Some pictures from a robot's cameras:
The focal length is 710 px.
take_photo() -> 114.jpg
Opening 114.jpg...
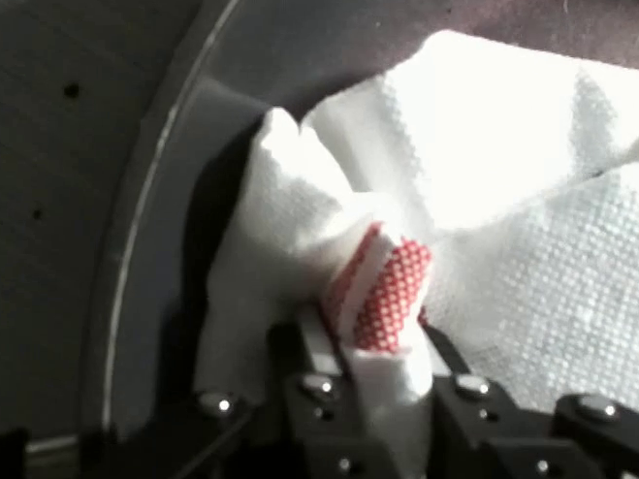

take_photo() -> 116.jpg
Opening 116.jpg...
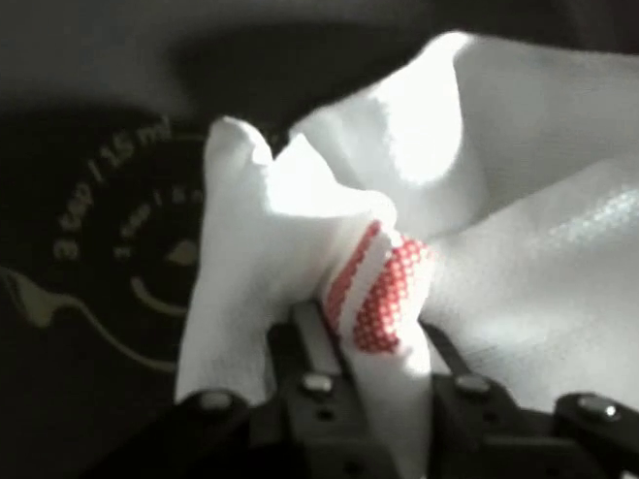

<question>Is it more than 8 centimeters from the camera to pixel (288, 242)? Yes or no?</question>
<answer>yes</answer>
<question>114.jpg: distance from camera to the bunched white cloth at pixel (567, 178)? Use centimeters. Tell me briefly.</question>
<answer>The bunched white cloth at pixel (567, 178) sits about 19.8 centimeters away.</answer>
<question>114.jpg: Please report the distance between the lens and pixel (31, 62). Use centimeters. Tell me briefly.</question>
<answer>18.2 centimeters.</answer>
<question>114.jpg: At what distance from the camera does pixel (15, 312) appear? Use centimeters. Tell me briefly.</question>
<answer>About 17.6 centimeters.</answer>
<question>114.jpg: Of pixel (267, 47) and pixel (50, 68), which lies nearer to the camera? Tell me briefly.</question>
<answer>Pixel (267, 47) is nearer the lens.</answer>
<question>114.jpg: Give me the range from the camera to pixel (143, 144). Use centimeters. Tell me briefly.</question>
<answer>It's about 13.2 centimeters away.</answer>
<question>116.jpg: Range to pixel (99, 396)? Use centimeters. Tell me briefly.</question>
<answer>That's 16.8 centimeters.</answer>
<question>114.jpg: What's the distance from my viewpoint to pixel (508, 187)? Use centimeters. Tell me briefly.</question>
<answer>Maybe 19.4 centimeters.</answer>
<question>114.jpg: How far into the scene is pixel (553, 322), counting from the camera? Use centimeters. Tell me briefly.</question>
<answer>Close to 18.1 centimeters.</answer>
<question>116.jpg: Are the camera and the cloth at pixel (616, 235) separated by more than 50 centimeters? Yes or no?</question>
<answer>no</answer>
